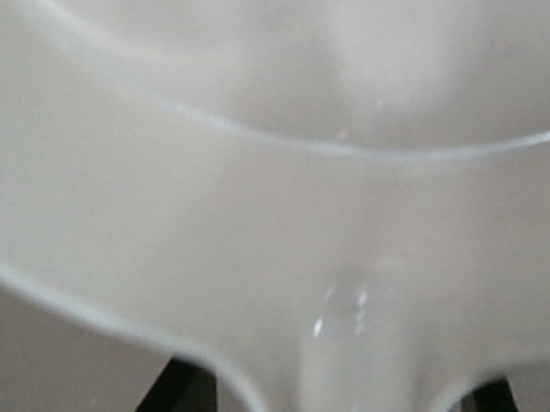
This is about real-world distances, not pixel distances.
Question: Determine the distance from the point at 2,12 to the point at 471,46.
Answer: 10.3 cm

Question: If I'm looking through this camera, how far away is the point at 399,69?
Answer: 16.2 cm

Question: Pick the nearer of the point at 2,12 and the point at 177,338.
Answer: The point at 177,338

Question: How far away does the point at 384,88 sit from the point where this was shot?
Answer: 16.5 cm

